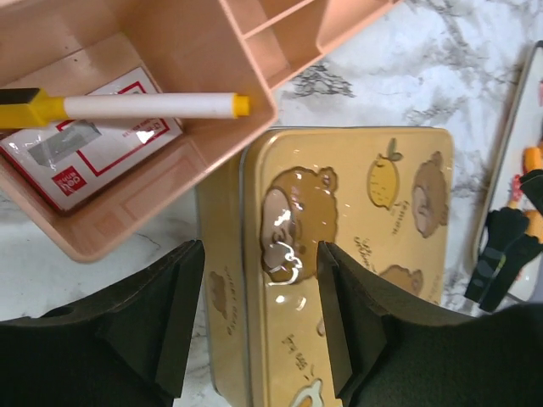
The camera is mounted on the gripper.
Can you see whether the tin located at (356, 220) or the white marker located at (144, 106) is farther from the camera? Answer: the tin
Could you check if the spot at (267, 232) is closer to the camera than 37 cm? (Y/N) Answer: Y
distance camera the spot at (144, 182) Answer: about 13.5 cm
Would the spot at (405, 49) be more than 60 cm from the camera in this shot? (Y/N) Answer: N
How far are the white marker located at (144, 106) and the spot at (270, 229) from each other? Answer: about 7.4 cm
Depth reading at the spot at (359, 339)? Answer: about 7.9 cm
